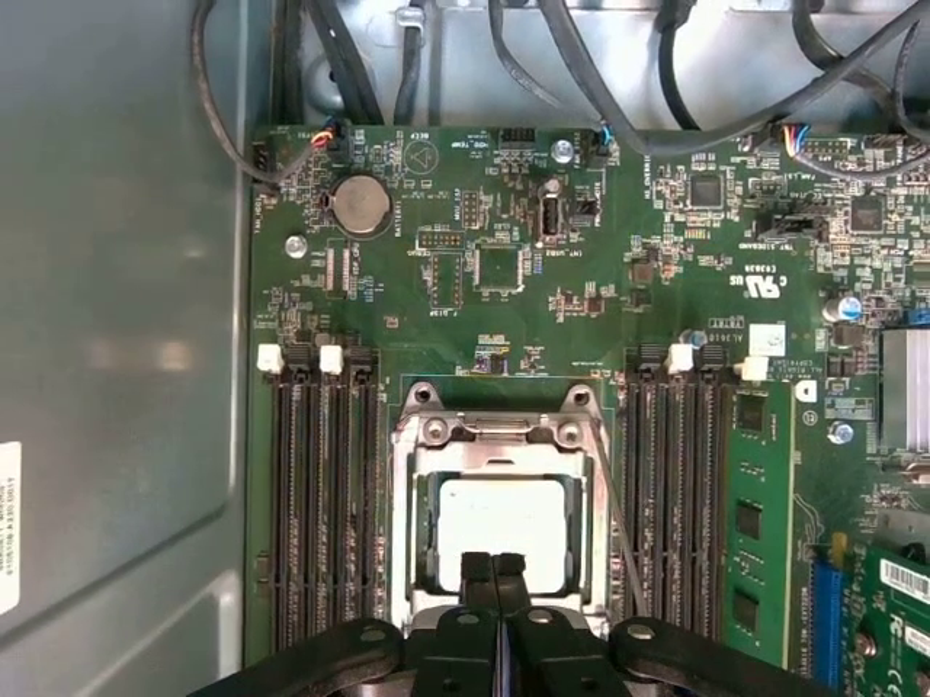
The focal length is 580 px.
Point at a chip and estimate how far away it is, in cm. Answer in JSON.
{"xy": [750, 405], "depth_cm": 18.6}
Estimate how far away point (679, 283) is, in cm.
20.5
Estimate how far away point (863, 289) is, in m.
0.205
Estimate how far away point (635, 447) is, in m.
0.202
